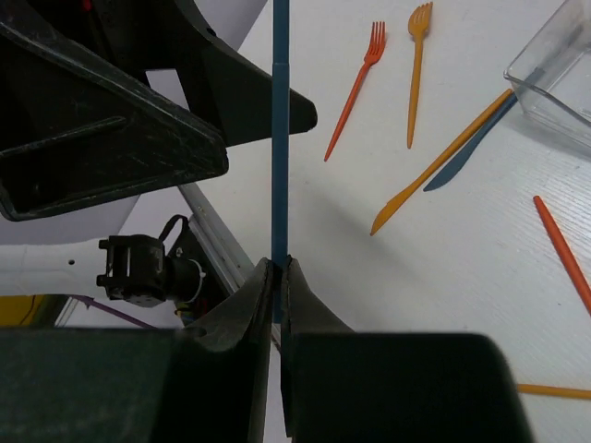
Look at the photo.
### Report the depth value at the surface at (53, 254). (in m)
0.418

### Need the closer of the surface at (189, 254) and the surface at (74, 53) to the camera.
surface at (74, 53)

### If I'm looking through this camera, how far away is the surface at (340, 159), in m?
0.453

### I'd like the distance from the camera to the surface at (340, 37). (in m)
0.505

